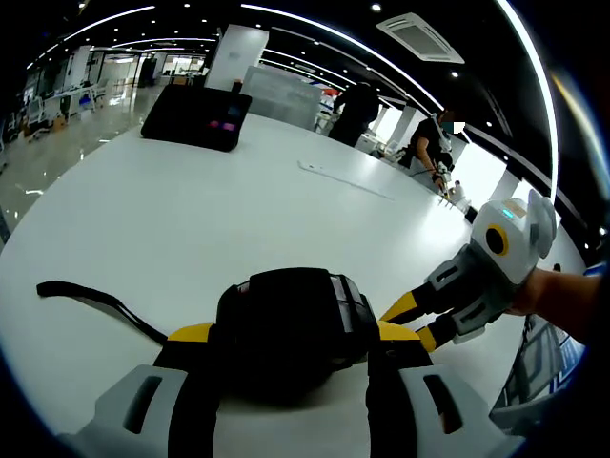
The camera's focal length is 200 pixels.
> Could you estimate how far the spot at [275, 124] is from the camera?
0.809 m
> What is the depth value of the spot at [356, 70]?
4.137 m
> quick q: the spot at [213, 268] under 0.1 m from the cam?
No
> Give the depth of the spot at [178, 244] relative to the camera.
0.181 m
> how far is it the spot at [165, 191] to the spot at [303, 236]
0.204 m
